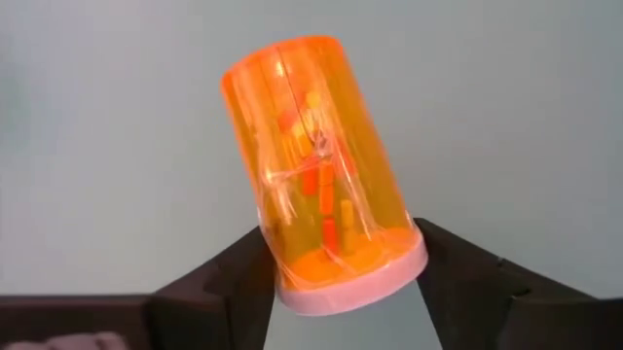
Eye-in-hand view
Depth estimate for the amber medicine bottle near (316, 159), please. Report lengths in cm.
8.2
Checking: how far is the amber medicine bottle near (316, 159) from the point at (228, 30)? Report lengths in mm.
140
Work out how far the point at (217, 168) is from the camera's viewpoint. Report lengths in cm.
17.1
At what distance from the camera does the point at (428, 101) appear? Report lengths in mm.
140
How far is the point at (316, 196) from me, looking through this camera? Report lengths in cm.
8.2
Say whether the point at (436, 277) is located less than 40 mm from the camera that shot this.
no
